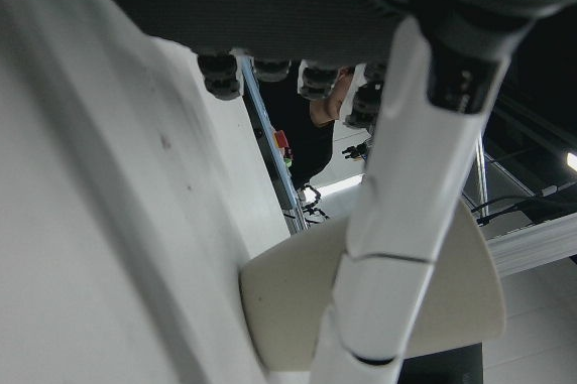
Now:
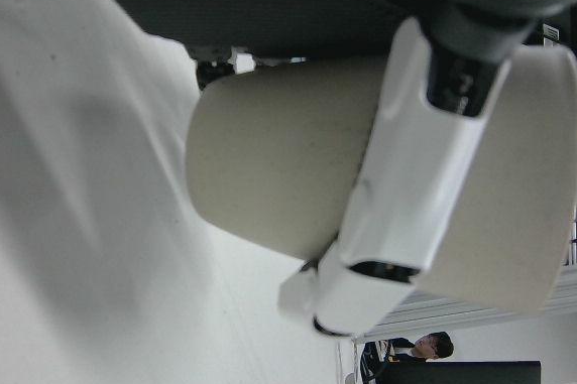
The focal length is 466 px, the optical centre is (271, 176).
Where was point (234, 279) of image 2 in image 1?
hidden
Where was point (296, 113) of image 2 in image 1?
hidden
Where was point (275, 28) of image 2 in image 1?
on the gripper
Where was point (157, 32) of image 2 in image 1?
on the gripper
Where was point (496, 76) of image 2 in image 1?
on the gripper
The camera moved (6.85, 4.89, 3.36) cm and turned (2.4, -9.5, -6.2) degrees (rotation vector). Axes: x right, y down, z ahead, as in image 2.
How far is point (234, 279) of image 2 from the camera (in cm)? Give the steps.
In image 1: hidden, so can't triangulate
Depth by eye ≈ 27.7 cm
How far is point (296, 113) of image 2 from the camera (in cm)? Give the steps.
In image 1: hidden, so can't triangulate
Depth by eye ≈ 10.8 cm
